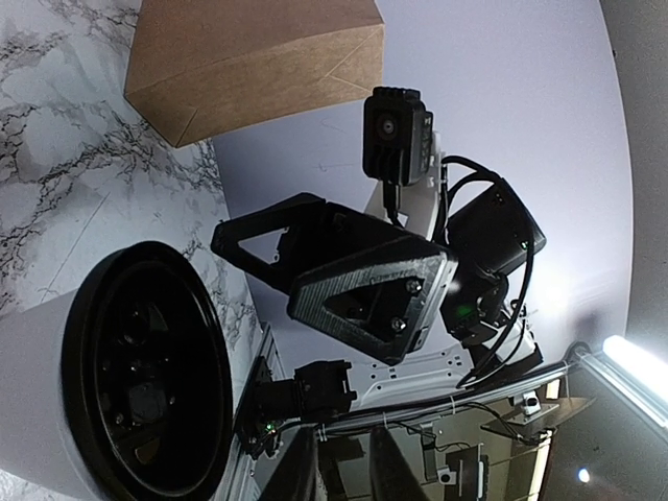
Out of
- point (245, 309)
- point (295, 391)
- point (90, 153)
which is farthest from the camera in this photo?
point (245, 309)

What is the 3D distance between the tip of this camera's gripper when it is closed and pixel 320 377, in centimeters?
40.9

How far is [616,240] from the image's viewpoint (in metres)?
0.696

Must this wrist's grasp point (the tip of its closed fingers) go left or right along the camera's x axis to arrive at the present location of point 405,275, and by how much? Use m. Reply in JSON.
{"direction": "right", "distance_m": 0.029}

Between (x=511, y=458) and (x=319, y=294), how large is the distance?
404.1 centimetres

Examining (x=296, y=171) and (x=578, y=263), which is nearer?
(x=296, y=171)

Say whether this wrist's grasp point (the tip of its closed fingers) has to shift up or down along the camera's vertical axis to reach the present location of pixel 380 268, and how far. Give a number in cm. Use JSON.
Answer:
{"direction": "up", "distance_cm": 4.8}

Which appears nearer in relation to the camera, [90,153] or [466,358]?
[90,153]

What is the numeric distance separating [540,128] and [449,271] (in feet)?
2.133

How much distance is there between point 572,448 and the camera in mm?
2561

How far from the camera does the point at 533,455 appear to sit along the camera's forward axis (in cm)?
306.2

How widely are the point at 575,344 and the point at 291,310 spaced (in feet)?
2.946

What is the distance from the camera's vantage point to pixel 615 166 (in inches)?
25.72

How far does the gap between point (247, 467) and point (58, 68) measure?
1.584 ft

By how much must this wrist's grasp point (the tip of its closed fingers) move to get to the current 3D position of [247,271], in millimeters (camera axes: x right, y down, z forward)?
(-53, -45, 101)

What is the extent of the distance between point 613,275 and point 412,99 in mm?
867

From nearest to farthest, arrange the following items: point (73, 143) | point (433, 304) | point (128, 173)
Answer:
1. point (433, 304)
2. point (73, 143)
3. point (128, 173)

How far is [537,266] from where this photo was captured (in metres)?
0.704

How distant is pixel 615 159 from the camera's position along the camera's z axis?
0.649m

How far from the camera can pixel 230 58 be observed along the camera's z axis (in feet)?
0.903

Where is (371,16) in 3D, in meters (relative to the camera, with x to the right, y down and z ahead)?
(0.028, -0.222, 0.272)

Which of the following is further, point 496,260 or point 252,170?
point 252,170

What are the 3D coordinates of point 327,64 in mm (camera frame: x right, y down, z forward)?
(-13, -190, 311)

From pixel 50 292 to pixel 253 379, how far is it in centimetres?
38.9

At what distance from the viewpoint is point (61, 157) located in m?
0.188

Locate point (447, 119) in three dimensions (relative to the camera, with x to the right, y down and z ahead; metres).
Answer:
(0.207, -0.267, 0.628)

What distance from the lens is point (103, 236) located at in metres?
0.232
